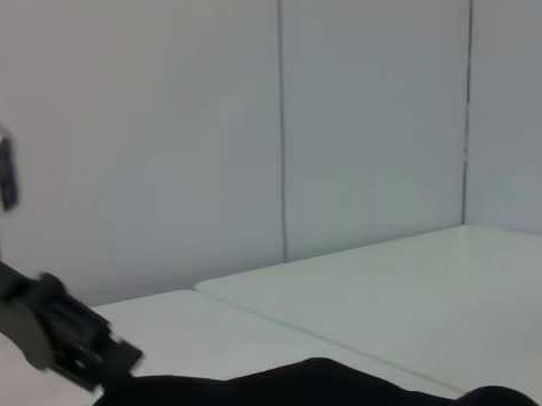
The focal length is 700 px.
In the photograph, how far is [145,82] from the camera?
35.39 inches

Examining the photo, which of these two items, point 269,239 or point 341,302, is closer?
point 341,302

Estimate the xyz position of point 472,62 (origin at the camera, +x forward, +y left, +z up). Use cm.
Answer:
(118.5, -34.2, 23.9)

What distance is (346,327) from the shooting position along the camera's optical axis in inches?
28.73

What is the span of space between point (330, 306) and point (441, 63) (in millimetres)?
544

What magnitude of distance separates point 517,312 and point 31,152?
0.579 metres

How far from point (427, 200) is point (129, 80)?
1.822 ft

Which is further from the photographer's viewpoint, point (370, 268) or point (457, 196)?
point (457, 196)

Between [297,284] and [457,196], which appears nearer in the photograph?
[297,284]

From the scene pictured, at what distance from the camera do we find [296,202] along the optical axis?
104.4 centimetres

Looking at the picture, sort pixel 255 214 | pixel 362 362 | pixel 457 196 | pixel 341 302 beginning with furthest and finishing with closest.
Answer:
pixel 457 196 → pixel 255 214 → pixel 341 302 → pixel 362 362

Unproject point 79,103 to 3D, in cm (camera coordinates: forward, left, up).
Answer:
(86.1, 22.7, 11.8)

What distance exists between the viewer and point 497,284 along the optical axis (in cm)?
87.3

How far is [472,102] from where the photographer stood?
3.925 ft

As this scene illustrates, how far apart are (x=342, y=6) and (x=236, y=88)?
0.217m

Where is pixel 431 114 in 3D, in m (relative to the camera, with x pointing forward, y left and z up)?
(1.165, -0.267, 0.148)

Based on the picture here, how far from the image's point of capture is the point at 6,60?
81.3cm

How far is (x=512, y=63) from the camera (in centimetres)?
112.8

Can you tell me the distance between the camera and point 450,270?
95.0cm

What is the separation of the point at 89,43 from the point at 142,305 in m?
0.318

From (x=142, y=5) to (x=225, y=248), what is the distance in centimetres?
33.8

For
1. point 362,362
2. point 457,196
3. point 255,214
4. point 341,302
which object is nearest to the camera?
point 362,362

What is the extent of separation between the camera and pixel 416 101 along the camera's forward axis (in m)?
1.144
